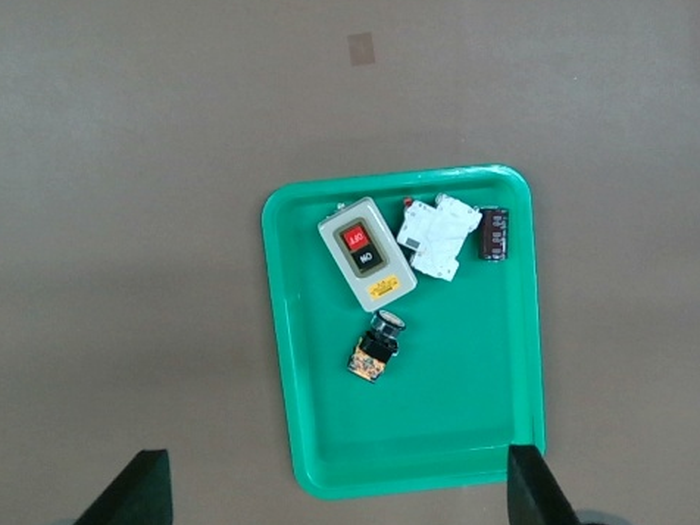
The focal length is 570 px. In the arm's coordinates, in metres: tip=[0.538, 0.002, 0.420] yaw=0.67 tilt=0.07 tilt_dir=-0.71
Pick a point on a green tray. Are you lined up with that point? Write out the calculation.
Green tray: at (288, 371)
Where the gripper would land: (361, 245)
Error right in the picture ≈ -0.077 m
Error up in the picture ≈ -0.131 m
Picture right, in the arm's axes = (cos(yaw), sin(yaw)) = (cos(0.67), sin(0.67)) = (0.784, 0.621)
Picture up, in the arm's axes = (-sin(yaw), cos(yaw)) = (-0.621, 0.784)
Move = error right * picture right + error up * picture up = -0.077 * (0.784, 0.621) + (-0.131) * (-0.621, 0.784) = (0.021, -0.151) m
Target = tip + move = (0.538, 0.002) + (0.021, -0.151) = (0.559, -0.149) m
Length of the move = sqrt(0.021^2 + (-0.151)^2) = 0.152 m
Lined up (within 0.02 m)? 0.152 >= 0.02, so no
